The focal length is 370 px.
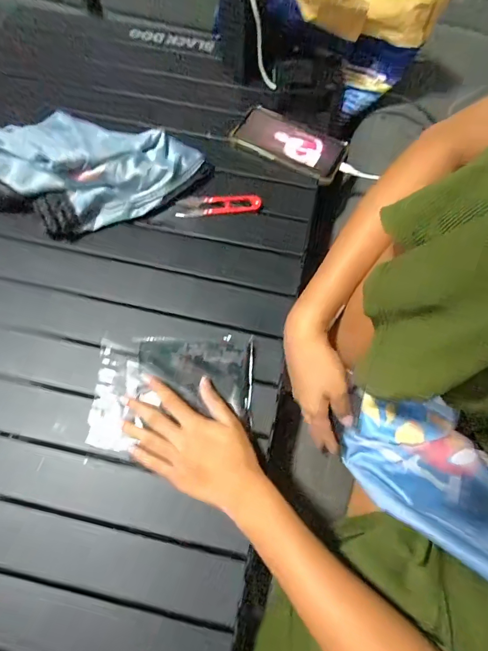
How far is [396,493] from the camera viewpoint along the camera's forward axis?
376 millimetres

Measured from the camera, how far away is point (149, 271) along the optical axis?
1.560 feet

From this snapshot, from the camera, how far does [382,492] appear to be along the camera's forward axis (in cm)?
38.1

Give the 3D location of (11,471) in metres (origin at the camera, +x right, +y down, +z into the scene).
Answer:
(-0.243, 0.152, 0.383)

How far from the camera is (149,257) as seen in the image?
48.1 centimetres

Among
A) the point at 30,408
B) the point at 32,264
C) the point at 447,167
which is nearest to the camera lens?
the point at 447,167

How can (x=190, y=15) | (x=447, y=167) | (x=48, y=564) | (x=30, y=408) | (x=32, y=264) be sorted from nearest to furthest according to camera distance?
(x=447, y=167)
(x=48, y=564)
(x=30, y=408)
(x=32, y=264)
(x=190, y=15)

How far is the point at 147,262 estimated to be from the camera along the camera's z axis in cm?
48.0

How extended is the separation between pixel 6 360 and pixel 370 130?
68.1 cm

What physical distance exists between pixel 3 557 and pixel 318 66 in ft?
2.61

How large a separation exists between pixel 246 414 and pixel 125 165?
35.4 cm

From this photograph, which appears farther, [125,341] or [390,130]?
[390,130]

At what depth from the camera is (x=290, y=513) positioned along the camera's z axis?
0.32m

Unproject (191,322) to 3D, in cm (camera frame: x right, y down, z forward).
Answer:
(-6.4, -0.3, 45.1)

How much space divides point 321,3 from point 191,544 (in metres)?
0.71

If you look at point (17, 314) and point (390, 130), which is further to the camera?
point (390, 130)

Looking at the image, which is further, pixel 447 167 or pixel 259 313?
pixel 259 313

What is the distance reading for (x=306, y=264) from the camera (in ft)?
1.56

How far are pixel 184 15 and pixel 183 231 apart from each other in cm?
80.4

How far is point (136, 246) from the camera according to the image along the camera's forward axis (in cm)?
48.8

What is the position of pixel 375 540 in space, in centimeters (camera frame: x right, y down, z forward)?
(12.3, 20.2, 34.5)

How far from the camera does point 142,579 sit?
360mm

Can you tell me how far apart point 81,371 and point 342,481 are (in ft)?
1.10
